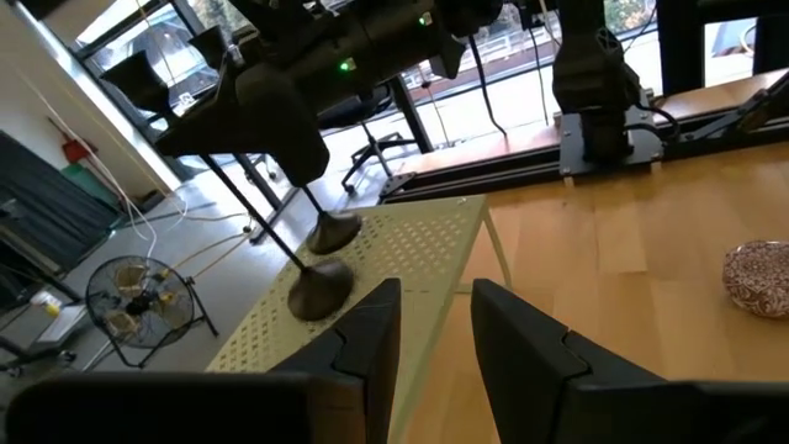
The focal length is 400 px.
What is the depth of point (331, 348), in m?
0.066
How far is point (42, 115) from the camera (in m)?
3.936
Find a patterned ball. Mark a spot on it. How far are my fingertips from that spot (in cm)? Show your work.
Where the fingertips would meet: pixel (435, 295), depth ≈ 11.0 cm
Patterned ball: pixel (757, 260), depth ≈ 32.9 cm
Forward = object depth - fingertip depth = 32.9 - 11.0 = 21.9 cm
Right of the fingertips ≈ 28.9 cm
Down from the fingertips ≈ 1.0 cm
Distance = √(forward² + right² + down²) = √(21.9² + 28.9² + 1.0²) = 36.3 cm
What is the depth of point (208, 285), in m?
2.622
